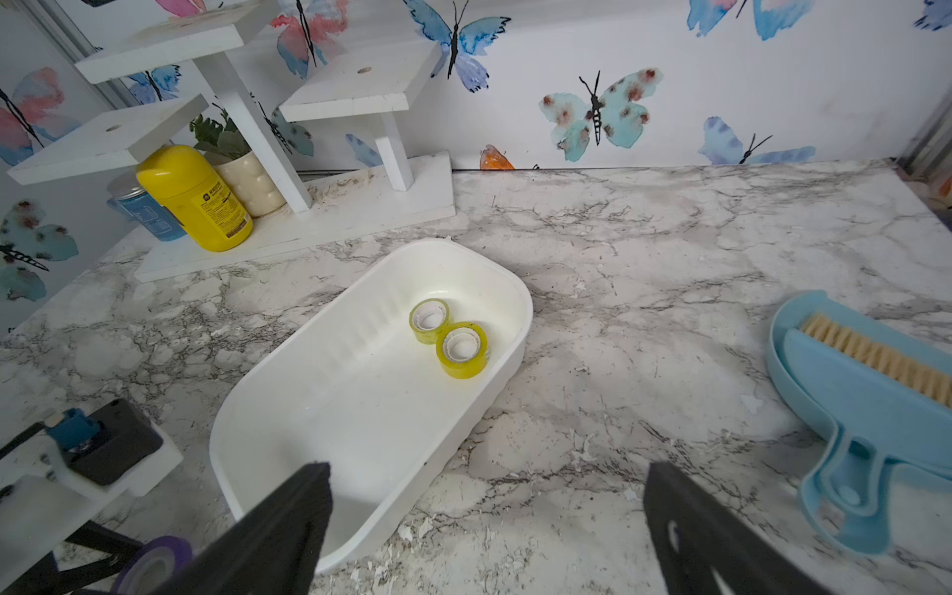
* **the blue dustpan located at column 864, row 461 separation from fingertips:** 264 mm.
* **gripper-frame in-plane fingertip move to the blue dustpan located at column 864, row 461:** Right: 236 mm and down: 89 mm.
